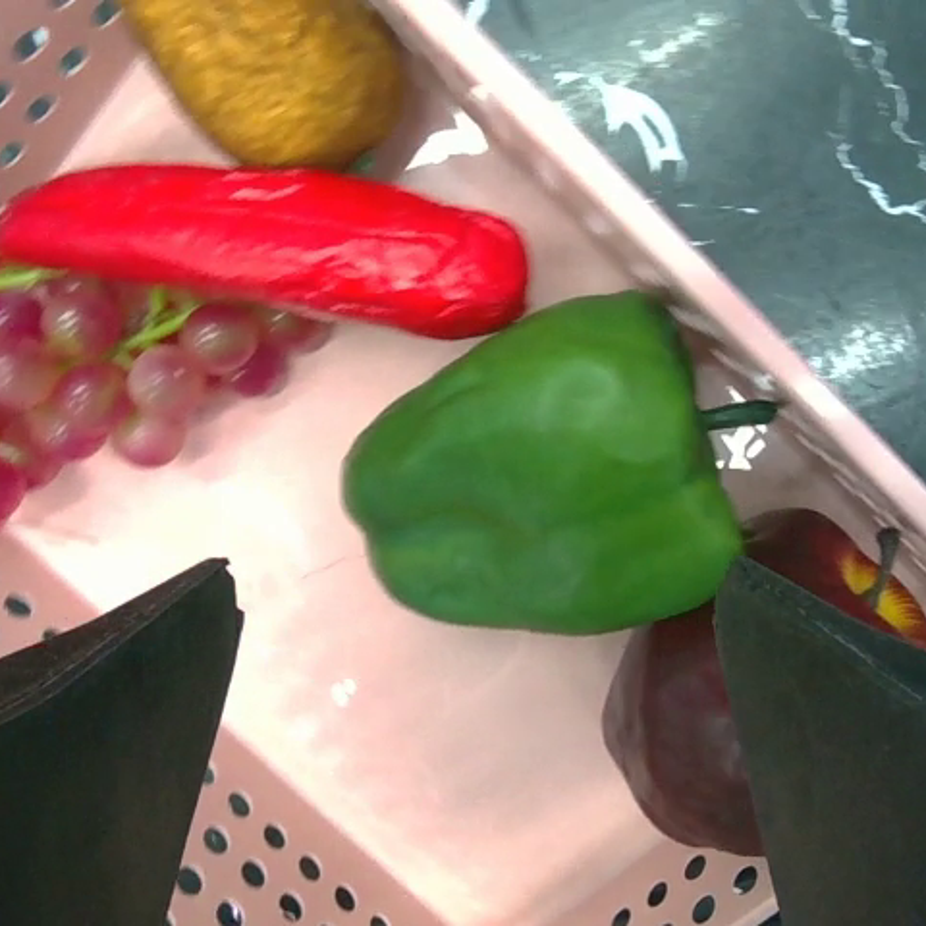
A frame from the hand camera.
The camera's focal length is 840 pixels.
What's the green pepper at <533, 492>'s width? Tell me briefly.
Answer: 3.3 inches or so.
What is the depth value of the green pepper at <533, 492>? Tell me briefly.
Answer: Roughly 6.7 inches.
